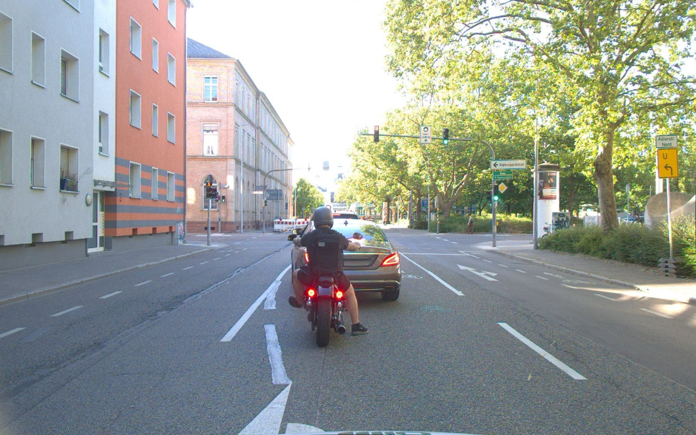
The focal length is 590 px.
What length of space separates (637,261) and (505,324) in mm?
11516

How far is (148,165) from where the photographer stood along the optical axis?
25.3m

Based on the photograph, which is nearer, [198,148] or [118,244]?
[118,244]

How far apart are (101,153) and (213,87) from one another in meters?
29.3

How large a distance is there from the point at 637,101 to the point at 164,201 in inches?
838

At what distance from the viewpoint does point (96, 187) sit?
66.2ft

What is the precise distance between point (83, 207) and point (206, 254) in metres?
6.13

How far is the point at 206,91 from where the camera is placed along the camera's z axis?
159 ft

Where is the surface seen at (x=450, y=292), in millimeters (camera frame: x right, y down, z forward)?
(1991, 1539, 12085)

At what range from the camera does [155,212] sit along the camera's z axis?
86.2 feet

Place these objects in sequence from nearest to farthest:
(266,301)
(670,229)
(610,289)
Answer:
(266,301), (610,289), (670,229)

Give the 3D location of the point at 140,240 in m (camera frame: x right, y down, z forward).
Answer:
(-9.05, 1.07, 24.77)

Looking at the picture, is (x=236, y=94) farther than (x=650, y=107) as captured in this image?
Yes

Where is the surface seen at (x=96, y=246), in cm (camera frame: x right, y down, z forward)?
(-926, 112, 2111)

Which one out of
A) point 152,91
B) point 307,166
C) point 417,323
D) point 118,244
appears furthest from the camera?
point 307,166

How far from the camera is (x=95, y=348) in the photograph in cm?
708

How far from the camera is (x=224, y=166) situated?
48156mm

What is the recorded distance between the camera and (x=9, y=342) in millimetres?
7398

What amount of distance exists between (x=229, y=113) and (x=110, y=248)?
27.8 meters

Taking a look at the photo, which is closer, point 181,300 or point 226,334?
point 226,334

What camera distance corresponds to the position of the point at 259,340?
287 inches

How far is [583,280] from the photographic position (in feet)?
49.4

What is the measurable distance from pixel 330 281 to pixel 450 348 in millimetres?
1620
